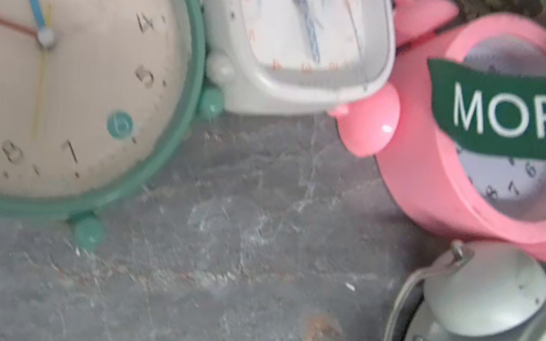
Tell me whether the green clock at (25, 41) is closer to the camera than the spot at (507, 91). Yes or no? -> yes
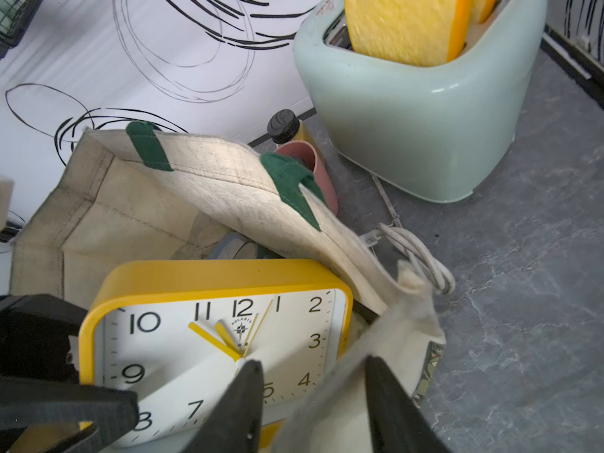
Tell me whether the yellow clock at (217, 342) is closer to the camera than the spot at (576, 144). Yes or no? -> yes
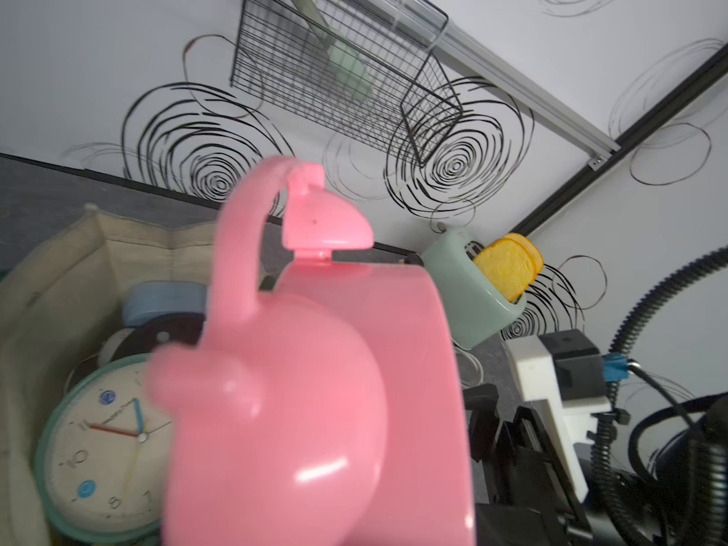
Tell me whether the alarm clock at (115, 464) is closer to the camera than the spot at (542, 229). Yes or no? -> yes
